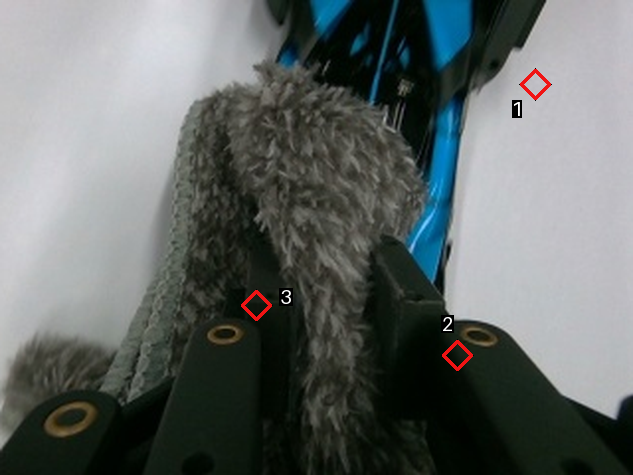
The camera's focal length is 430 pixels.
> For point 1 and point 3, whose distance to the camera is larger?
point 1
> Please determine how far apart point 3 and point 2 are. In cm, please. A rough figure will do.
around 3 centimetres
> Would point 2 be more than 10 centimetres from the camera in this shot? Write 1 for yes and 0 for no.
0
